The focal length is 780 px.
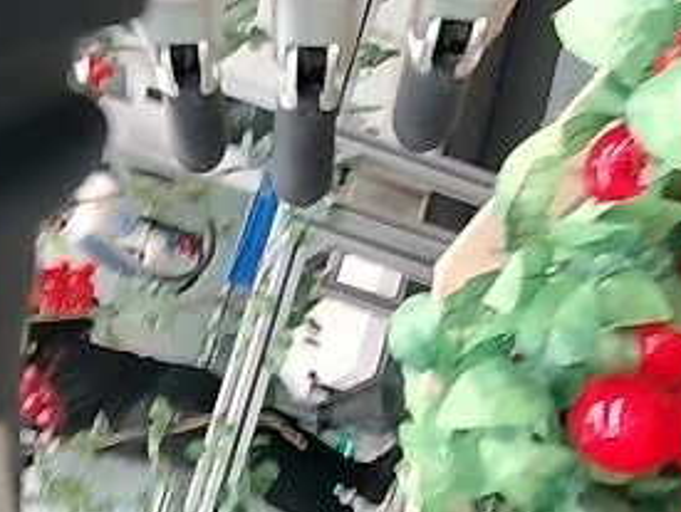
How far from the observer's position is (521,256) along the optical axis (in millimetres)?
466

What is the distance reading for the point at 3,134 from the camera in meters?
0.059

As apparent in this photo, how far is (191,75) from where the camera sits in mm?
171

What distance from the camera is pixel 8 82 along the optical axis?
0.191 ft

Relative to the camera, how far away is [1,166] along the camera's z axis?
0.192 ft

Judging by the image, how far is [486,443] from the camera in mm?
471

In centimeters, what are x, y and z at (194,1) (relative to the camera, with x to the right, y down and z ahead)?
(-2.8, -4.8, 15.0)

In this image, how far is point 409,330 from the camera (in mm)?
521

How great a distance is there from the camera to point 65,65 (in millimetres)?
63

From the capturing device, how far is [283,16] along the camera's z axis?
0.163 meters
